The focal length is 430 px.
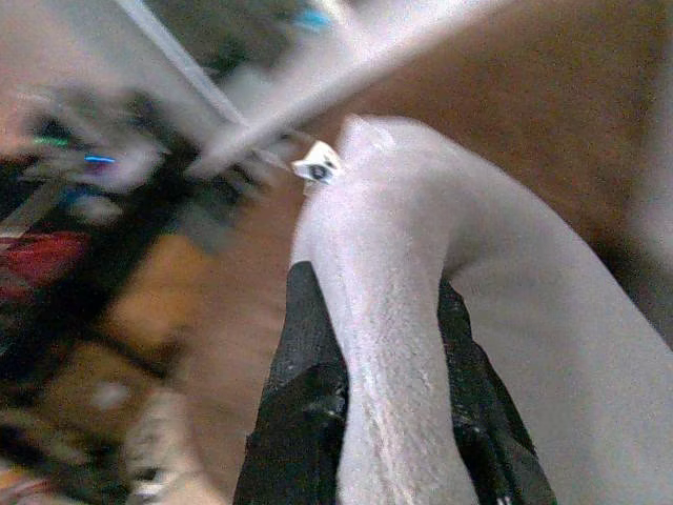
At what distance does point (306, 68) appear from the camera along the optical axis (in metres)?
0.839

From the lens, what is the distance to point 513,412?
0.062 metres

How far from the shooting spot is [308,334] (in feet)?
0.217

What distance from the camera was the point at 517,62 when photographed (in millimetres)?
395

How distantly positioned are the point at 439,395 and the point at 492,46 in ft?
1.433

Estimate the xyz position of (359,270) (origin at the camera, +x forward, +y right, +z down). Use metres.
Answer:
(0.066, 0.003, 0.003)

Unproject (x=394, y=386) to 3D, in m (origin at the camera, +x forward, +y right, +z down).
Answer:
(0.057, 0.008, 0.018)

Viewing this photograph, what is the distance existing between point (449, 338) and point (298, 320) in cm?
2.4

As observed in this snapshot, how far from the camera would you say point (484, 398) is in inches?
2.36

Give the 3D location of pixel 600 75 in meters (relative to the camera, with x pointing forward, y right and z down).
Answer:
(0.355, 0.220, -0.147)

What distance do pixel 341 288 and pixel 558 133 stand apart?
0.393 meters

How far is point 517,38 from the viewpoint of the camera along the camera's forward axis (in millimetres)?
396

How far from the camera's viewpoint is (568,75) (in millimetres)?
370

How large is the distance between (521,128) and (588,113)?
0.057m

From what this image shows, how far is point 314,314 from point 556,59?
1.330 feet

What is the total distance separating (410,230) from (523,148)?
386mm

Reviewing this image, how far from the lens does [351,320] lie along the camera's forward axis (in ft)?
0.203

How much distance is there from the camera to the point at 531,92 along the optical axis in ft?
1.284
